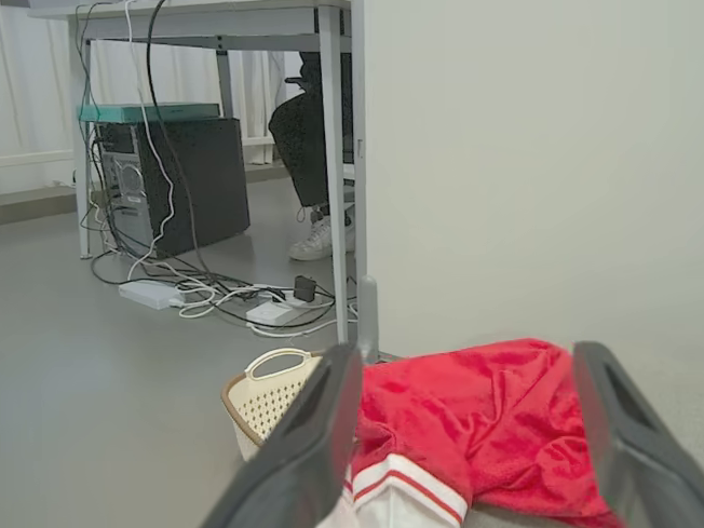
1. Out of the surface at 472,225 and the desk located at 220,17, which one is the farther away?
desk located at 220,17
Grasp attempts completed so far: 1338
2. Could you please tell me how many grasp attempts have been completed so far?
So far, 1338 grasp attempts have been completed.
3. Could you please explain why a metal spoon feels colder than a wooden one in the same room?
Metal conducts heat away from your hand faster than wood does.
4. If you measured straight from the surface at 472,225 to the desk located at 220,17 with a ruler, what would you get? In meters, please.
0.72
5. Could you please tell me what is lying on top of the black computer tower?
A flat teal box-like object is lying on top of the computer tower.
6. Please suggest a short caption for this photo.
A gripper's view of an office floor
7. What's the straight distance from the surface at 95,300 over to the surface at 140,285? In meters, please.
0.12
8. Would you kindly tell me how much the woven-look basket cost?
I can't tell its price from a photo.
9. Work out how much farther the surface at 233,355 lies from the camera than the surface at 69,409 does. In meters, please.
0.18
